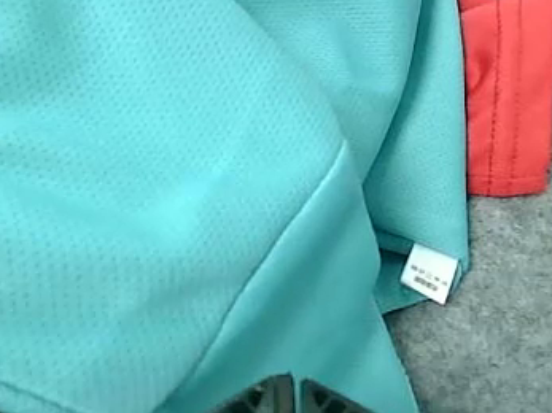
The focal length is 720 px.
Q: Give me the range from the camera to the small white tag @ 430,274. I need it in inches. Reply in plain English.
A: From where the picture was taken, the small white tag @ 430,274 is about 7.4 inches away.
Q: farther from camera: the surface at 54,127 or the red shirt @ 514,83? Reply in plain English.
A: Seen from the camera, of the surface at 54,127 and the red shirt @ 514,83 the further one is the red shirt @ 514,83.
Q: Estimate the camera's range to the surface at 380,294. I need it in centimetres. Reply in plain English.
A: From the lens, the surface at 380,294 is about 19.0 centimetres away.
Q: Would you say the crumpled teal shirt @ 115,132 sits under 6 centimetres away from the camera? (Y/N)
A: N
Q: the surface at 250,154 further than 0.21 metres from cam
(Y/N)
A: N
